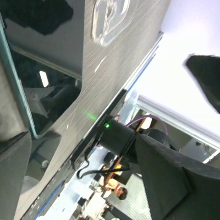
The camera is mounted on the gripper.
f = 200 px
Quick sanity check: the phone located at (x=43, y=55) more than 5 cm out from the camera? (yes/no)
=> yes
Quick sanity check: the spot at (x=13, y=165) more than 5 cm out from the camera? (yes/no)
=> yes
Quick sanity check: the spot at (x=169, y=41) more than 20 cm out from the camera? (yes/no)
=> yes
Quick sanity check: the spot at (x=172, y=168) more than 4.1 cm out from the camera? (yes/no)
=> yes
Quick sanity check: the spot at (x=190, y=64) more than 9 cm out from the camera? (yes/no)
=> yes
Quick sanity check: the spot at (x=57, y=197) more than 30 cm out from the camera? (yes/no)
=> yes
